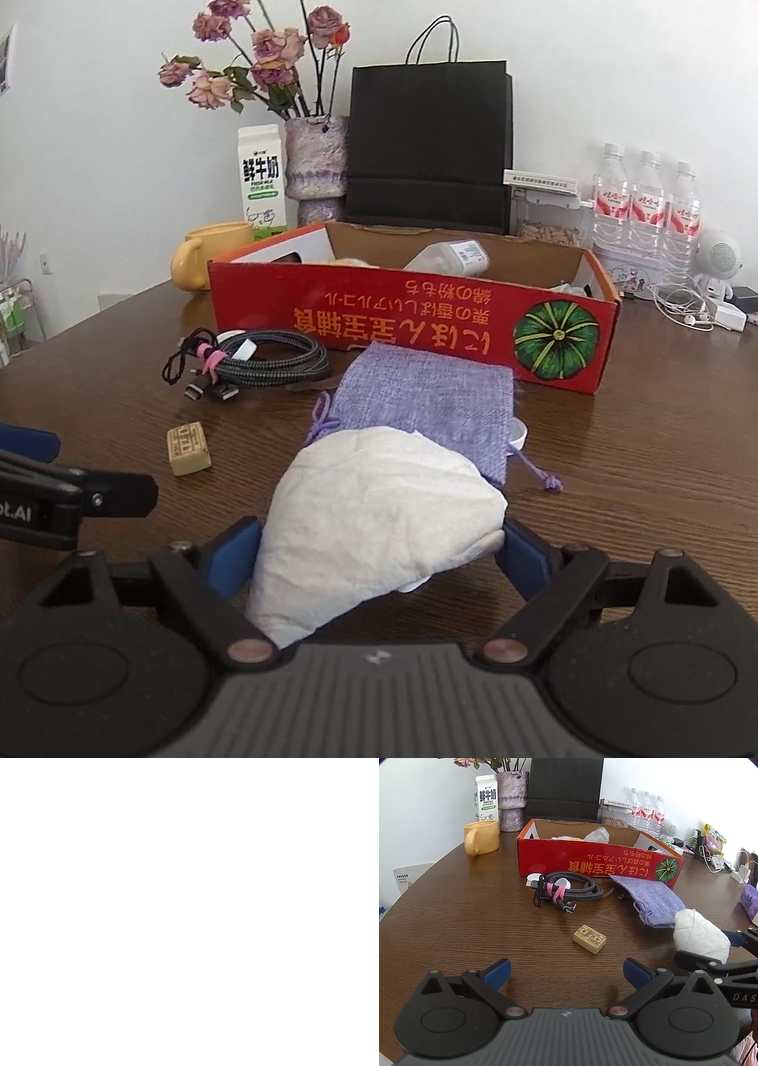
What's the distance from my viewpoint to the yellow mug located at [481, 837]?
~36.5 cm
At what distance from the camera does the small tan block located at [589, 939] appear?
~18.5 cm
Give me the range from the camera to the open red cardboard box located at [599, 862].
~29.3 cm
Quick one: depth of point [600, 858]?
~28.7 cm
distance camera point [432, 933]
~18.3 cm
Between the open red cardboard box located at [599, 862] and the small tan block located at [589, 939], how far is it?
~16.2 cm
